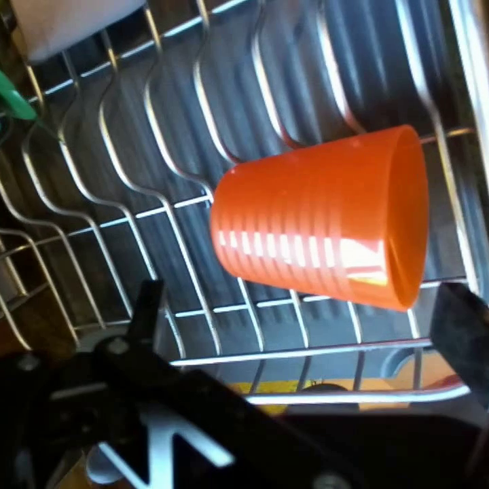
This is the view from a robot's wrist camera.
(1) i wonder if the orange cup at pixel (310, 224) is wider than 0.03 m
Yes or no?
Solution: Yes
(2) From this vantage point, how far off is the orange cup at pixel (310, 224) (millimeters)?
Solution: 197
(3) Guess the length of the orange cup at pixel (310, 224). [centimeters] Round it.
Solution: 10
